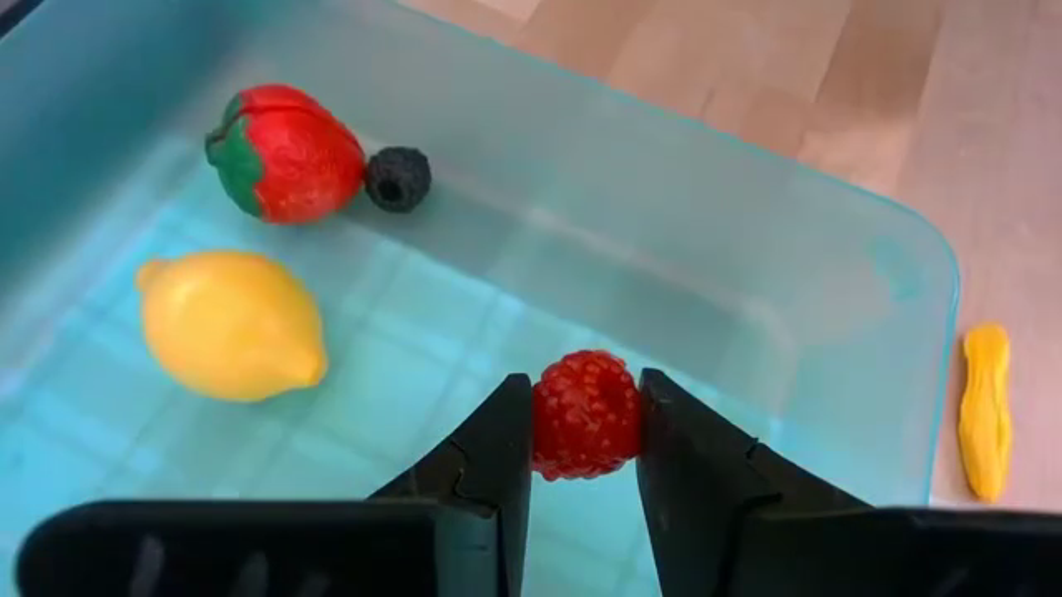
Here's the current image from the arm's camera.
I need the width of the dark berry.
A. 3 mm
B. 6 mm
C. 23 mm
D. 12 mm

C.

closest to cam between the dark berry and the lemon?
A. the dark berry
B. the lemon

B.

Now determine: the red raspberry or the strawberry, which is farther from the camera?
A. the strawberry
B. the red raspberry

A.

